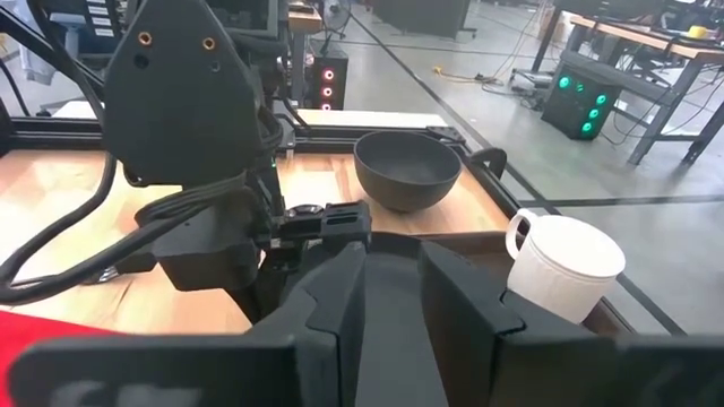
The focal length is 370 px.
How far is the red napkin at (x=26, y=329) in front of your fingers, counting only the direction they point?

About 14.7cm

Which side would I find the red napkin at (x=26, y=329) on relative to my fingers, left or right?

Left

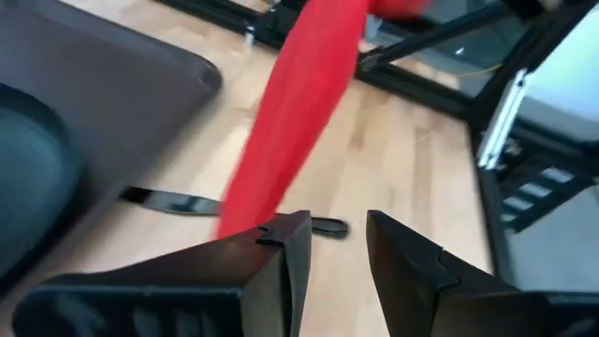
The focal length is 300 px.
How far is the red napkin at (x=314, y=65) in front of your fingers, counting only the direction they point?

About 3.3cm

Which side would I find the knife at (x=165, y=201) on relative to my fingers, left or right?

Left

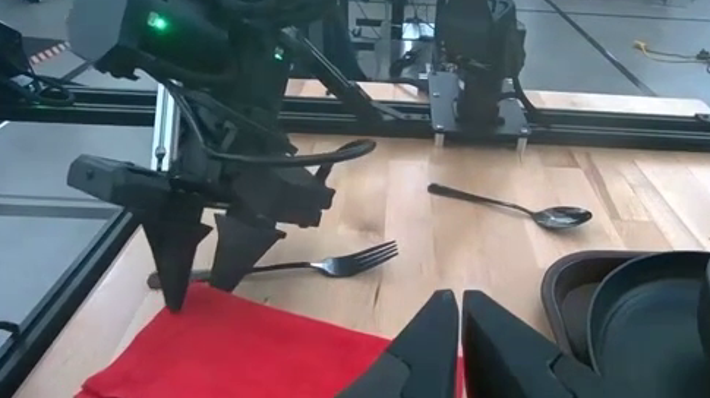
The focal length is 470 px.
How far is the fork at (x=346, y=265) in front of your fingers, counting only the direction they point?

About 27.7cm

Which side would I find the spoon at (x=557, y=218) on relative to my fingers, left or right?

Right

